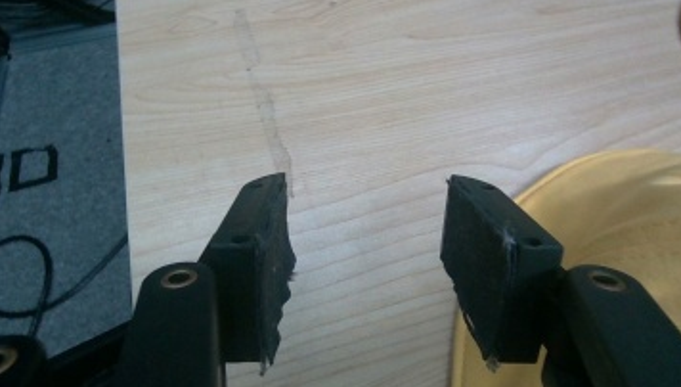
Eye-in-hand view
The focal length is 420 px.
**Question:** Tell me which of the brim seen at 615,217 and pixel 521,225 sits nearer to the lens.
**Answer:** Pixel 521,225.

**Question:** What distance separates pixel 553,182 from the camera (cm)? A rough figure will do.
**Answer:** 21 centimeters.

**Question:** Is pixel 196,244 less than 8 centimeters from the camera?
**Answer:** No.

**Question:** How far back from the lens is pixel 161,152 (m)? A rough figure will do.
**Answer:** 0.22 meters.

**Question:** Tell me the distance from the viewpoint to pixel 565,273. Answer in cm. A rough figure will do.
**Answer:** 7 centimeters.

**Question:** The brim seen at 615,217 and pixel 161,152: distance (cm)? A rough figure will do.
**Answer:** 21 centimeters.

